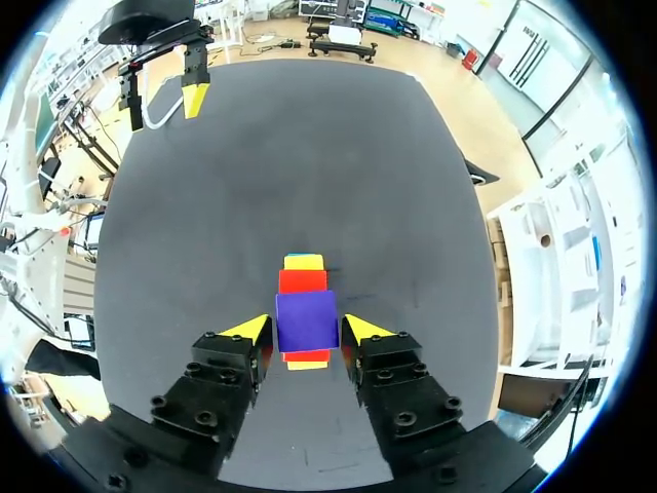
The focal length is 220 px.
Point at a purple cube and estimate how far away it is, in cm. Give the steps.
Pixel: (306, 315)
Edges: (277, 323), (337, 319)
Size in the image = sqrt((337 - 277)**2 + (323 - 319)**2) = 60 px
Actual size ~ 3.1 cm
Distance from the camera = focal length * actual size / size in the image = 220 * 3.1 / 60 = 11.4 cm
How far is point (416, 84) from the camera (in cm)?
39.7
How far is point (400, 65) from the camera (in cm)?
167.0
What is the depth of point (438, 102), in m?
1.513
